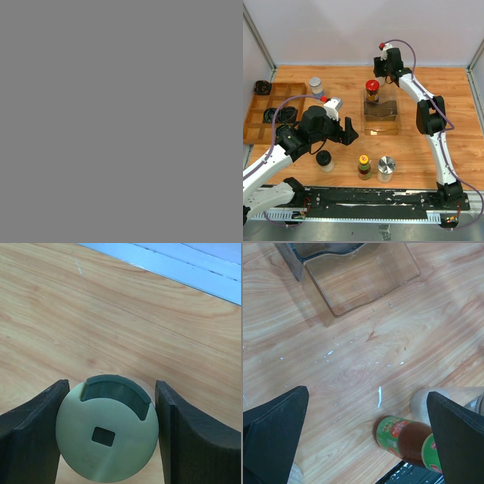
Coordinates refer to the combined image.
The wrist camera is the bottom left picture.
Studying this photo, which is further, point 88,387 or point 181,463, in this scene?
point 88,387

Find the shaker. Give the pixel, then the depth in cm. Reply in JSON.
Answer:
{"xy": [108, 436], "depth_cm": 11.3}

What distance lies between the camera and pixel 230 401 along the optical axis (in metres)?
0.218

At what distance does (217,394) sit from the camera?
22.0 cm

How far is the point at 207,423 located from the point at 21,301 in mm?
220

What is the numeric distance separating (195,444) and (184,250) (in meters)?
0.209

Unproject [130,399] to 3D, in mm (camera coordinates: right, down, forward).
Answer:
(4, 15, 117)

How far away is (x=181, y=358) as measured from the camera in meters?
0.228

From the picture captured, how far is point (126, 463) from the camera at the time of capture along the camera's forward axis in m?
0.112

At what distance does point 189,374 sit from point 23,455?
0.547 feet

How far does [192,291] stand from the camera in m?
0.236

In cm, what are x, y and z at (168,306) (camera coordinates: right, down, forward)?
(4.3, -5.1, 23.6)

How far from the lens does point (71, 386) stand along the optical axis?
235mm

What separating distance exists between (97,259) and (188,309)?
0.098m

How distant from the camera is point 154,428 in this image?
11.6 centimetres

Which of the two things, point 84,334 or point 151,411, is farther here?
point 84,334

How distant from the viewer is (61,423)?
0.117 m

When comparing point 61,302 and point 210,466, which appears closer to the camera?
point 210,466
